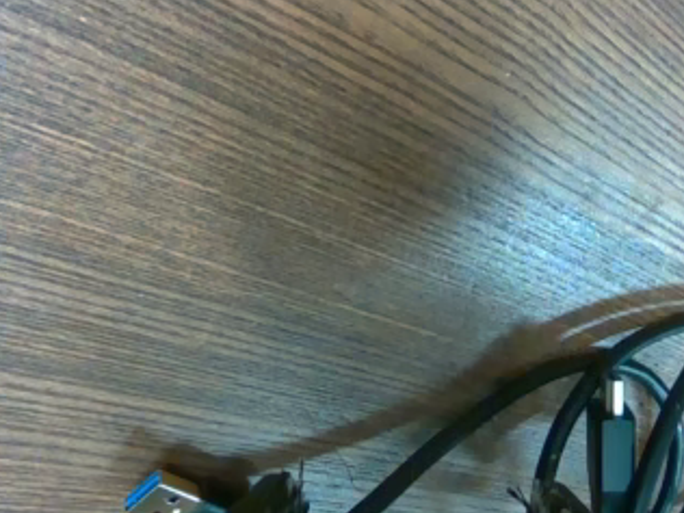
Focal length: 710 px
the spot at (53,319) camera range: 14.5 cm
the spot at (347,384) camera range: 17.6 cm
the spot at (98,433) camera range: 15.8 cm
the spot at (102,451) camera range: 16.0 cm
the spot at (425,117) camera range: 15.5 cm
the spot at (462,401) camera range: 19.2 cm
